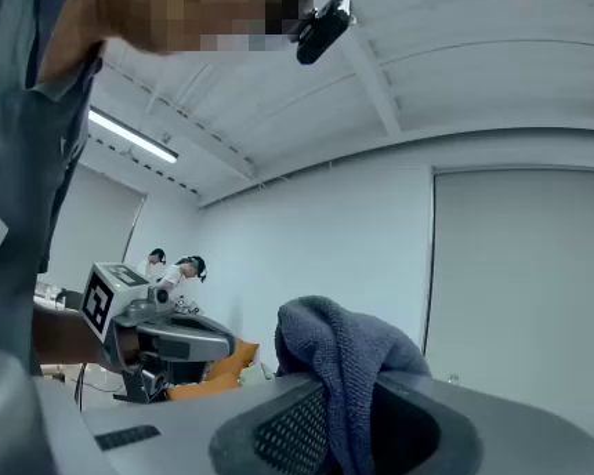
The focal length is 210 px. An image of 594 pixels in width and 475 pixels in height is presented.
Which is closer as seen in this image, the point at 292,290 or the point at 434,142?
the point at 434,142

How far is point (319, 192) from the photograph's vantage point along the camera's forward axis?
83.96 inches

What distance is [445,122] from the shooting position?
1.188 m

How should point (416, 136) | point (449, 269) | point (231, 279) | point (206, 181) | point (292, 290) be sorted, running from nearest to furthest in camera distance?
point (449, 269) < point (416, 136) < point (292, 290) < point (231, 279) < point (206, 181)

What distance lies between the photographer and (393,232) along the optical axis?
142.2 cm

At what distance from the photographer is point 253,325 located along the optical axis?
2.170 m

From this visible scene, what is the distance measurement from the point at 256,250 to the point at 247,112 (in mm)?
1508

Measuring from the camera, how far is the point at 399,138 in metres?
1.512

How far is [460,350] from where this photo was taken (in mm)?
905

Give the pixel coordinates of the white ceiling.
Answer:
[575, 61]

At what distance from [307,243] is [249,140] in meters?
1.442

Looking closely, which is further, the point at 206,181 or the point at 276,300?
the point at 206,181

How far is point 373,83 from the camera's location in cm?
120.5

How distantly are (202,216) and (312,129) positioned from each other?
3.188 m

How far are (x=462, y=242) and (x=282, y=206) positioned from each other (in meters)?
1.912

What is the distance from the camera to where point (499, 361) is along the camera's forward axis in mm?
710

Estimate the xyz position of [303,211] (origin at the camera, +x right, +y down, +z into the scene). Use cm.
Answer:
(6.0, -26.7, 220.2)

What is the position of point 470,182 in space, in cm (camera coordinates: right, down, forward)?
(127.0, -46.2, 121.5)
